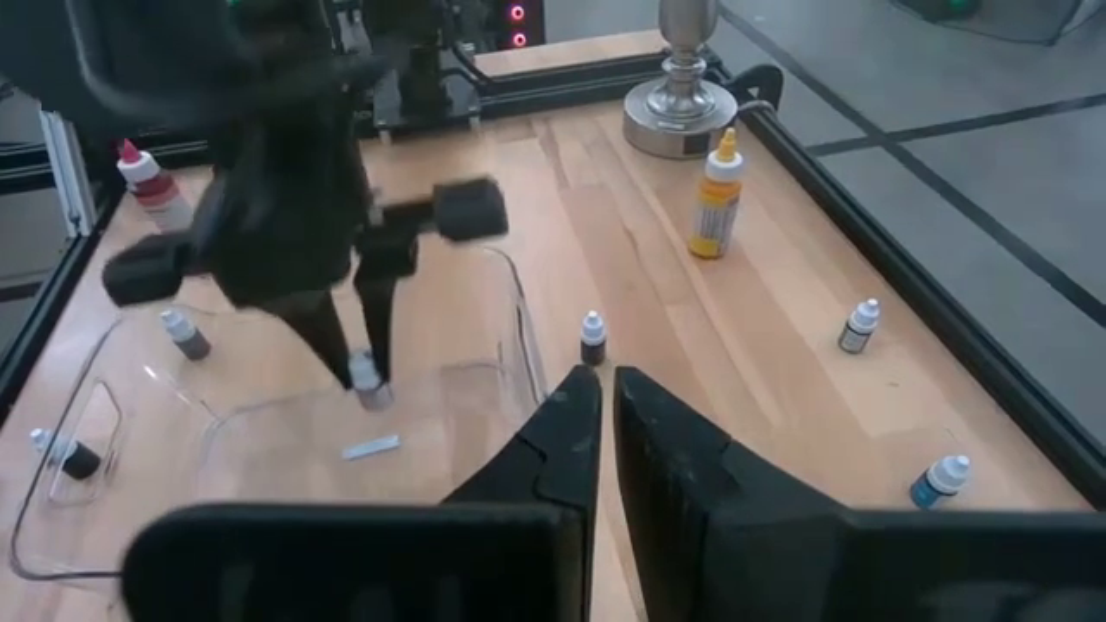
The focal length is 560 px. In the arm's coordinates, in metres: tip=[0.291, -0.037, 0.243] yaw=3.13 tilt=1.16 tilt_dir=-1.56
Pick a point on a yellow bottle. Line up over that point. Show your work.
Yellow bottle: at (719, 187)
Spot straight below the gripper: below the image
Gap right in the image ≈ 0.114 m
Gap up in the image ≈ 0.325 m
Image right, in the arm's axes = (cos(yaw), sin(yaw)) = (cos(3.13), sin(3.13)) = (-1.000, 0.012)
Image up, in the arm's axes = (-sin(yaw), cos(yaw)) = (-0.012, -1.000)
Move = gap right * image right + gap up * image up = 0.114 * (-1.000, 0.012) + 0.325 * (-0.012, -1.000) = (-0.118, -0.324) m
Target = tip + move = (0.291, -0.037) + (-0.118, -0.324) = (0.173, -0.361) m
Distance to move = sqrt((-0.118)^2 + (-0.324)^2) = 0.345 m
Lined up before the move (within 0.02 m)? 0.345 >= 0.02, so no
